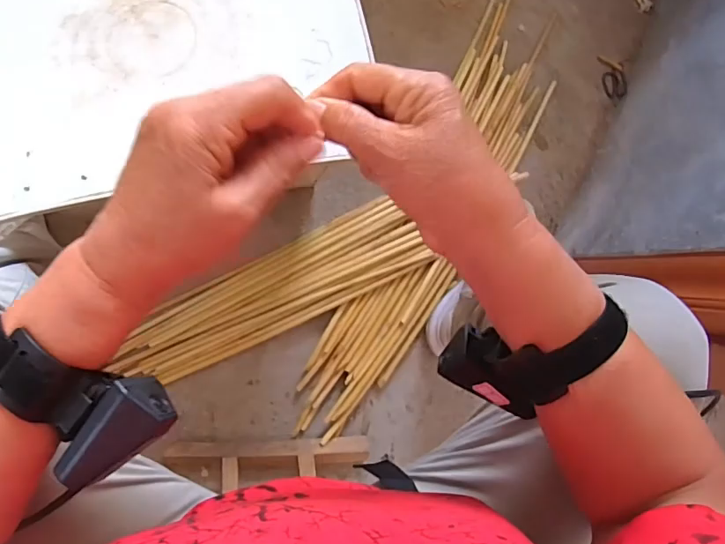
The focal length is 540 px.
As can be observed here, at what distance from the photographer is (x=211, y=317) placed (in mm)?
705

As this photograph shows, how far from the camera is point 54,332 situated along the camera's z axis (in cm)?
21.0

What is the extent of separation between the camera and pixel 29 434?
212 millimetres

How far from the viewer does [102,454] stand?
23.0 cm

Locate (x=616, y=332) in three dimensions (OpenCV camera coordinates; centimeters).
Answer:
(13.4, 2.9, 25.9)

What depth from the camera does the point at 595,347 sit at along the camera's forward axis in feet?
0.843

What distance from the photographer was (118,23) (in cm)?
46.7

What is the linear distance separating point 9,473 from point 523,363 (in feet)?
0.879

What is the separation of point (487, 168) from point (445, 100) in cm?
3.6

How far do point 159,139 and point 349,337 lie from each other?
558 millimetres

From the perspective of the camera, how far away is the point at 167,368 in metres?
0.696

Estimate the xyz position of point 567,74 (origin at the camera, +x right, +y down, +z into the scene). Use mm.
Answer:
(379, -348, 877)

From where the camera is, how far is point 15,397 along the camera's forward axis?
20.1 centimetres

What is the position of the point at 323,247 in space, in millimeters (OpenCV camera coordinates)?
(-53, -34, 737)

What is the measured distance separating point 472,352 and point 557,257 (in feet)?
0.280

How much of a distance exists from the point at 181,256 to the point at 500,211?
5.59 inches

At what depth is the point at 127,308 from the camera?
21.9cm

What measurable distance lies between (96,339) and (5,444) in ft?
0.233
